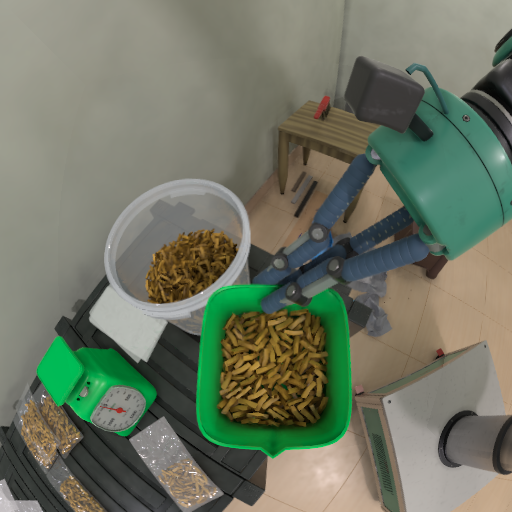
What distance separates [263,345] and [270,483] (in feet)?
3.019

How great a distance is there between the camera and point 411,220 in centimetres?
17.2

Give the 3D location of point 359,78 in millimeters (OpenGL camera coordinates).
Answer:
(39, 68, -74)

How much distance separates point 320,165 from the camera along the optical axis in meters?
1.483

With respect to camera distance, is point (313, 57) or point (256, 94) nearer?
point (256, 94)

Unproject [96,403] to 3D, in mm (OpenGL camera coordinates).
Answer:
(-233, -216, -273)

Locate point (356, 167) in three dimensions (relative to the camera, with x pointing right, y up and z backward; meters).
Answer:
(0.065, 0.057, -0.147)

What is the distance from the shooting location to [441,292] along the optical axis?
1024 mm

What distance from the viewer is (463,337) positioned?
2.943ft

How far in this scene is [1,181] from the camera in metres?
0.278

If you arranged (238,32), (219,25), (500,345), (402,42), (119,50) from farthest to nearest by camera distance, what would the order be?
(402,42) > (500,345) > (238,32) > (219,25) > (119,50)

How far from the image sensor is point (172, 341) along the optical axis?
15.92 inches

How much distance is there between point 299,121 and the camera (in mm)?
1011

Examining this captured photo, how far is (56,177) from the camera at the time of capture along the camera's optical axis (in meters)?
0.390

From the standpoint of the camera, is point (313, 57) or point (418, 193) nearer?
point (418, 193)

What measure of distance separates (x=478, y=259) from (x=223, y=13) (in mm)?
1698

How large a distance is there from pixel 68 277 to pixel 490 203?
74.2 centimetres

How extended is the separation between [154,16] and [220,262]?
575 millimetres

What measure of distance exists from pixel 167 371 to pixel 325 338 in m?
0.288

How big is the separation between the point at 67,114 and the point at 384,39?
5.833ft

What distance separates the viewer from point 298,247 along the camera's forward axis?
192 mm

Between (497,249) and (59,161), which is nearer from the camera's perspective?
(59,161)

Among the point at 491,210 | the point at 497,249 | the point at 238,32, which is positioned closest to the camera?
the point at 491,210
